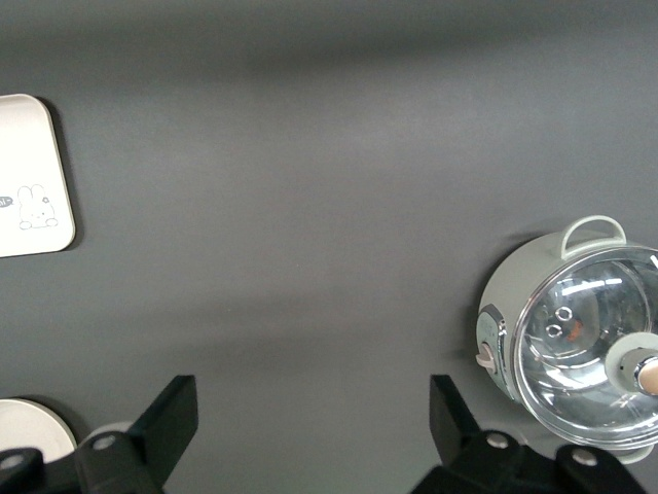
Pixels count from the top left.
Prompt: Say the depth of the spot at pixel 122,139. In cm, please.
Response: I'd say 55.7 cm.

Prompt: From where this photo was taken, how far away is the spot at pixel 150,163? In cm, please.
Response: The depth is 56.2 cm.

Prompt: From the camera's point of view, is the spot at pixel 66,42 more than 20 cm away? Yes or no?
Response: Yes.

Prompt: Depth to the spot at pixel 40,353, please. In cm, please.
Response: The camera is 61.8 cm from the spot at pixel 40,353.

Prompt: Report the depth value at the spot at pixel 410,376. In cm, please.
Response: Maybe 60.0 cm.

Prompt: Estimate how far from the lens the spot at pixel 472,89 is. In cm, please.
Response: Maybe 52.7 cm.

